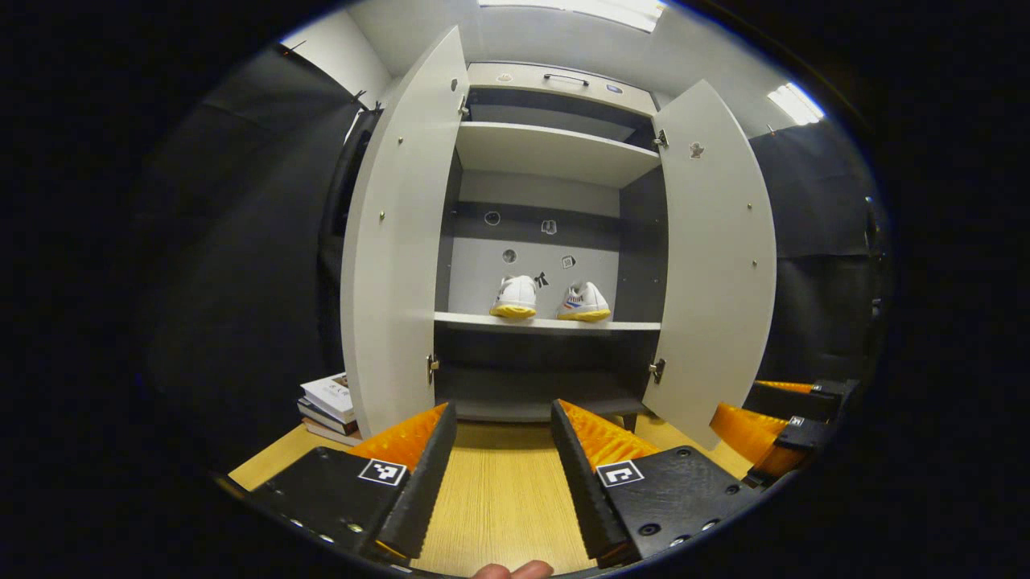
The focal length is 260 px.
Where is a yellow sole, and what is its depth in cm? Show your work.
Pixel: (520, 312)
Endpoints: (491, 309), (534, 314)
Size in pixels = √((534 - 491)² + (314 - 309)²) = 43 px
Physical size ≈ 7.1 cm
Depth = focal length × physical size / size in pixels = 260 × 7.1 / 43 = 42.9 cm
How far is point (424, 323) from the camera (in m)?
0.38
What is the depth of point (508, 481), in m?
0.34
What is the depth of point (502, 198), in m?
0.66
